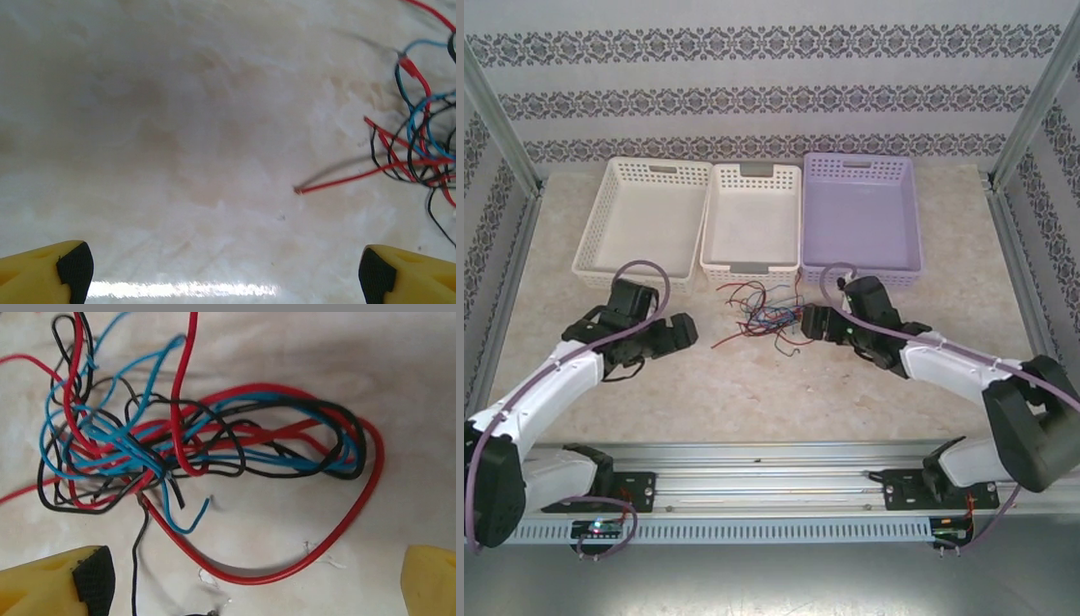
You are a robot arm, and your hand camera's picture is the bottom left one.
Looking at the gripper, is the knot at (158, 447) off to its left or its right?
left

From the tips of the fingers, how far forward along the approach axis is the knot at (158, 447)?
roughly 7 cm

